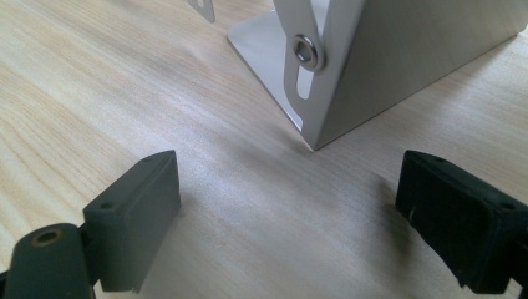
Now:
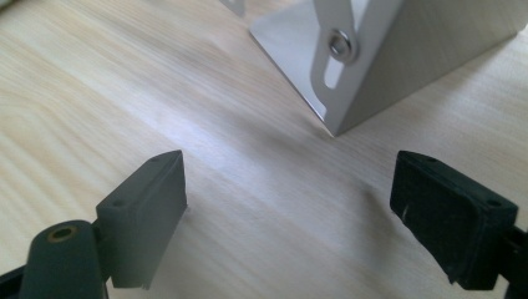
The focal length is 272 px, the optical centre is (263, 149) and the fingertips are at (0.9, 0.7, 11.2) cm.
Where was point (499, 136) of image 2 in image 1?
[498, 148]
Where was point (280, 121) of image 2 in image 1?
[256, 134]
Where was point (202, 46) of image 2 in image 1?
[177, 54]
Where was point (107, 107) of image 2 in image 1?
[72, 121]
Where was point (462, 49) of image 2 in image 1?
[456, 51]
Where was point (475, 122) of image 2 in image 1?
[471, 132]
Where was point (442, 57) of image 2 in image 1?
[434, 61]
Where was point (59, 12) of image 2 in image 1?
[31, 20]
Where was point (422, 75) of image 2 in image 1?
[412, 81]
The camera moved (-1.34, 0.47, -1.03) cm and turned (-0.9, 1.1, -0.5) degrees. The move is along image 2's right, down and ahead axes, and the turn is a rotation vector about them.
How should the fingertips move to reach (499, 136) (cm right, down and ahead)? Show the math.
Same point in image 1: (498, 148)
Lens distortion: small
Corrected for the turn = (498, 148) rotated by (0.9, -1.1, 0.5) degrees = (489, 146)
Disparity in x = 489 - 499 = -10 px
Pixels from centre = 489 - 263 = 226 px
Depth = (focal length * move right - pixels from centre * move ahead) / disparity = (272 * (-1.34) - 226 * (-1.03)) / (-10) = (-364.48 - (-232.78)) / (-10) = -131.7 / (-10) = 13.2 cm
Right of the camera = (x - centre x) * depth / focal length = (499 - 263) * 13.2 / 272 = 11.5 cm
Down from the camera = (y - centre y) * depth / focal length = (136 - 149) * 13.2 / 272 = -0.6 cm
From the fingertips = (right, down, depth) - fingertips = (11.5, -0.6, 13.2) - (0.9, 0.7, 11.2) = (10.6, -1.3, 2.0) cm
If I closed now, would that point be between the fingertips? no
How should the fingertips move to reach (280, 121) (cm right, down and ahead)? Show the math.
Same point in image 1: (256, 134)
Lens distortion: small
Corrected for the turn = (256, 134) rotated by (0.9, -1.1, 0.5) degrees = (251, 130)
Disparity in x = 251 - 280 = -29 px
Pixels from centre = 251 - 263 = -12 px
Depth = (focal length * move right - pixels from centre * move ahead) / disparity = (272 * (-1.34) - (-12) * (-1.03)) / (-29) = (-364.48 - 12.36) / (-29) = -376.84 / (-29) = 13.0 cm
Right of the camera = (x - centre x) * depth / focal length = (280 - 263) * 13.0 / 272 = 0.8 cm
Down from the camera = (y - centre y) * depth / focal length = (121 - 149) * 13.0 / 272 = -1.3 cm
From the fingertips = (right, down, depth) - fingertips = (0.8, -1.3, 13.0) - (0.9, 0.7, 11.2) = (-0.1, -2.0, 1.8) cm
If I closed now, would that point be between the fingertips? no
